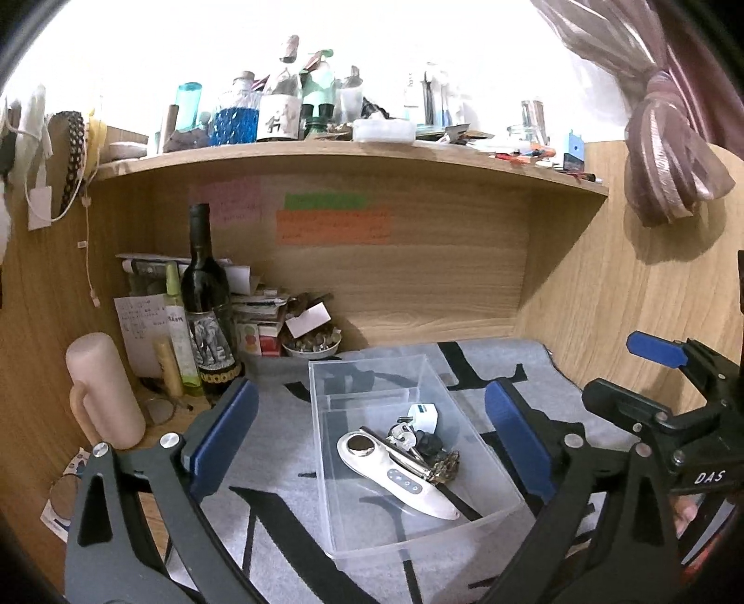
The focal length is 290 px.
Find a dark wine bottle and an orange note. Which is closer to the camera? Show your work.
Dark wine bottle: at (205, 288), depth ~ 31.8 cm
Orange note: at (298, 227), depth ~ 48.8 cm
Depths: 31.8 < 48.8
Closer to the camera: dark wine bottle
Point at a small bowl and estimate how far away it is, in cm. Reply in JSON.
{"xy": [331, 351], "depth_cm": 47.9}
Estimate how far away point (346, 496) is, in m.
0.246
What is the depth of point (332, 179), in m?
0.466
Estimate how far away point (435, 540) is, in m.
0.149
